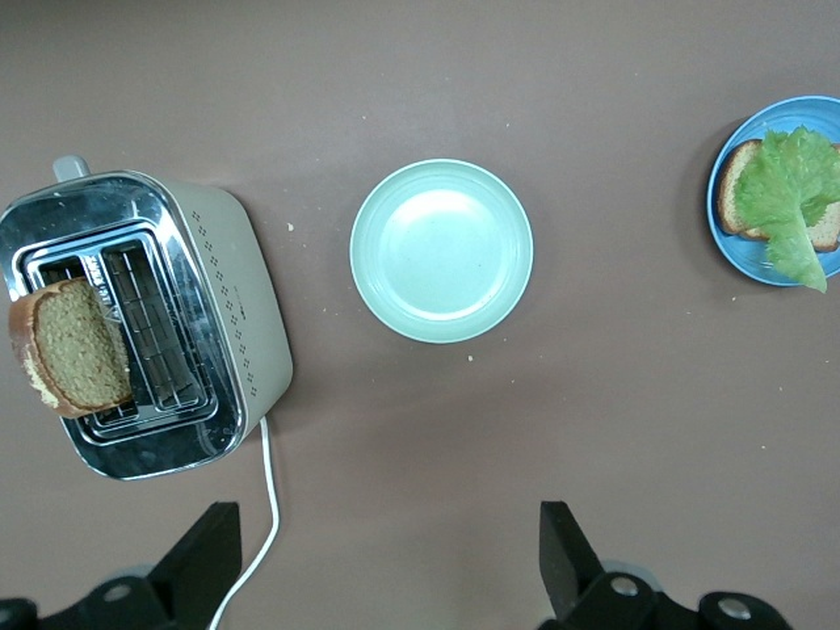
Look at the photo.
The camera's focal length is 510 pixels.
To approach the lettuce from the side facing the toaster, do I come in from the right or left, in the camera view? Left.
If this photo were mirrored by mistake, on which side of the toaster would the lettuce appear, left or right? Left.
